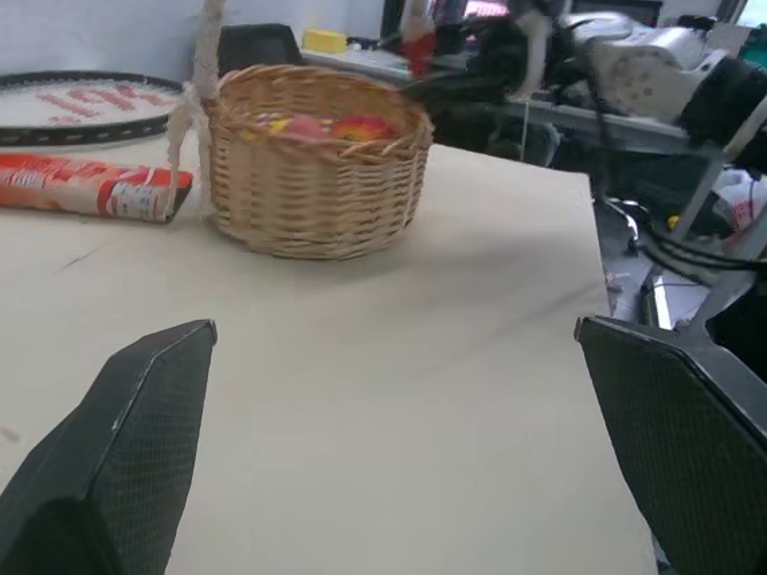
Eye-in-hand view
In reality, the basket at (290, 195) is 16.9 centimetres wide.
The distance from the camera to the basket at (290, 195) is 38.9 centimetres.
